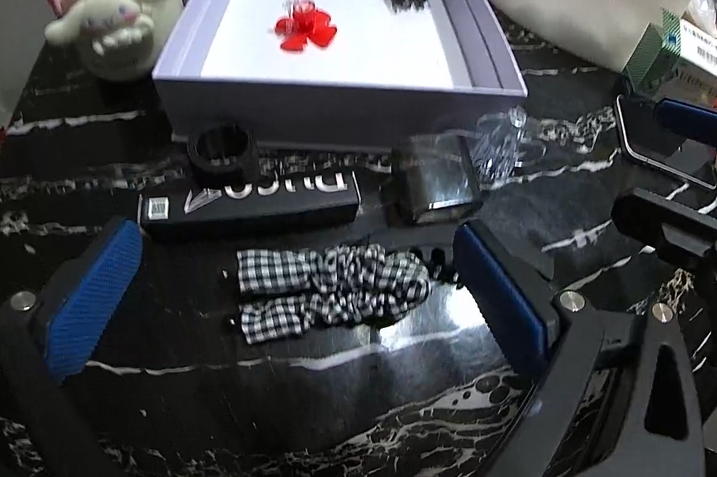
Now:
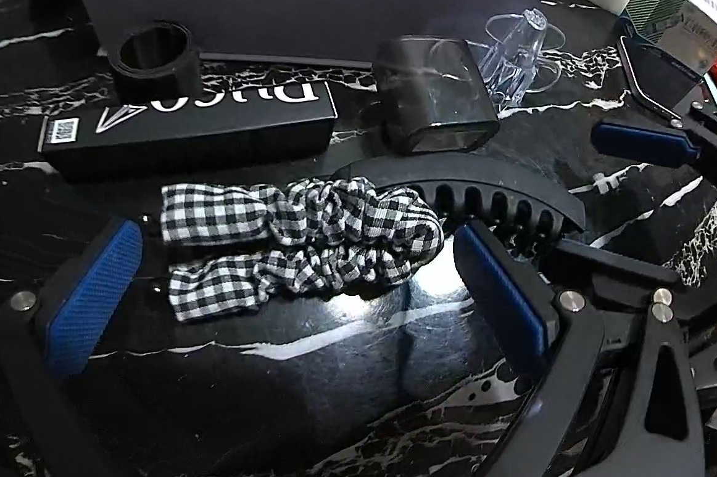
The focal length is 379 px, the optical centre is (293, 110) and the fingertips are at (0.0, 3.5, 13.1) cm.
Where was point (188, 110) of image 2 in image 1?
[253, 197]
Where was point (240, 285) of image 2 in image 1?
[291, 318]
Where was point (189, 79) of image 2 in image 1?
[252, 170]
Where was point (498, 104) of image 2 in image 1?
[488, 181]
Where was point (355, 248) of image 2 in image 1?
[370, 293]
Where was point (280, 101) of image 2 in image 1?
[320, 191]
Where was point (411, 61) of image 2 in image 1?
[416, 157]
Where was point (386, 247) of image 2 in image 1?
[390, 293]
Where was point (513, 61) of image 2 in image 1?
[501, 146]
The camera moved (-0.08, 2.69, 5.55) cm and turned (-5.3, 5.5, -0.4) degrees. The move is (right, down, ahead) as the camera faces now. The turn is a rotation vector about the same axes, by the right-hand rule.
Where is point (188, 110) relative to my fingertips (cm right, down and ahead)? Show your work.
In image 1: (253, 197)
Lens distortion: too large to triangulate
Depth by eye ≈ 13.9 cm
Right of the camera = (x − centre x) × depth / focal length = (188 − 293) × 13.9 / 379 = -3.9 cm
Down from the camera = (y − centre y) × depth / focal length = (110 − 110) × 13.9 / 379 = 0.0 cm
Offset = (right, down, depth) − fingertips = (-3.9, 0.0, 13.9) − (0.0, 3.5, 13.1) = (-3.9, -3.5, 0.8) cm
Between the fingers? no
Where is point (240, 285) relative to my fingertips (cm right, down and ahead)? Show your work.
In image 1: (291, 318)
Lens distortion: too large to triangulate
Depth by eye ≈ 11.1 cm
Right of the camera ≈ -1.7 cm
Down from the camera ≈ 5.6 cm
Offset = (right, down, depth) − fingertips = (-1.7, 5.6, 11.1) − (0.0, 3.5, 13.1) = (-1.7, 2.1, -2.0) cm
Between the fingers? maybe
